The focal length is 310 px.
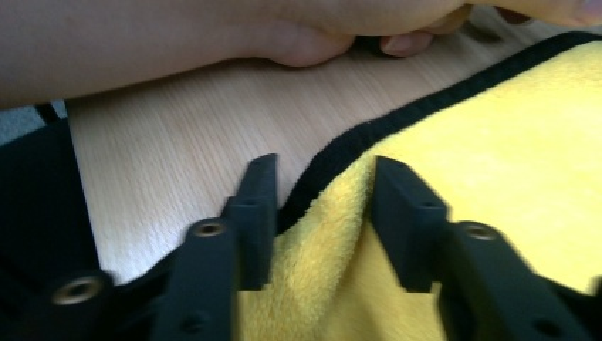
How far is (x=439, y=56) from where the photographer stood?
0.156 meters

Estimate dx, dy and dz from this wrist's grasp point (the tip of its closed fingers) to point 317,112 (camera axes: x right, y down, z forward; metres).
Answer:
(-0.001, -0.032, 0.023)

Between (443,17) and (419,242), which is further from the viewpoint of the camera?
(443,17)

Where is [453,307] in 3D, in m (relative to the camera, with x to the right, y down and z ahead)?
(0.031, 0.028, 0.062)

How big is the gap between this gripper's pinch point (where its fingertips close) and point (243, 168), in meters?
0.033

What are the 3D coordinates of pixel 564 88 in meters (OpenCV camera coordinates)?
(0.124, -0.038, 0.144)

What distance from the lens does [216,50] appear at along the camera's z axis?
124 mm

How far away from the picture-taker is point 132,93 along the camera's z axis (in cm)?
13.5

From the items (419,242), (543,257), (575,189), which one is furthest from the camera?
(575,189)

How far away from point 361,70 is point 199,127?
8.0cm

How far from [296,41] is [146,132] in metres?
0.072

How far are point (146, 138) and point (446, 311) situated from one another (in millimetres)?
119

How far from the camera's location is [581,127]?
13.7 cm

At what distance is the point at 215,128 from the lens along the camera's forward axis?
129mm

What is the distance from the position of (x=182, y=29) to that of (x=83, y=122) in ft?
0.193

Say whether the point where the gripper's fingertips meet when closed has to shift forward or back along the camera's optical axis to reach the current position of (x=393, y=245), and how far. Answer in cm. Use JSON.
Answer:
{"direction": "back", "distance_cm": 3.5}

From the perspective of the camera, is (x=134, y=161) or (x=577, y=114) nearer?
(x=134, y=161)

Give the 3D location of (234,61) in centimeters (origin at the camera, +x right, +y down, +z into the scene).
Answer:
(-3.1, -5.2, 14.7)

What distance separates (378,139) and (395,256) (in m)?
0.051

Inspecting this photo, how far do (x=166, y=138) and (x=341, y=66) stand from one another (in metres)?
0.087

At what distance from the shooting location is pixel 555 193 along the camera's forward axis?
121 millimetres

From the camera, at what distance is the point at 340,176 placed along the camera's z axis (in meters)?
0.095

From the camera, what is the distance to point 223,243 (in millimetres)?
61

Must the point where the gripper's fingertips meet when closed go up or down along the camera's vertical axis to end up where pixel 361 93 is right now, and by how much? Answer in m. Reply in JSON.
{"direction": "up", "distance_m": 0.042}

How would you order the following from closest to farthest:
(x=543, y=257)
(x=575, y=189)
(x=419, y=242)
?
(x=419, y=242) → (x=543, y=257) → (x=575, y=189)

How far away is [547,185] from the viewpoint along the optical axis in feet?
0.402

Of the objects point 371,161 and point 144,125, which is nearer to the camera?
point 371,161
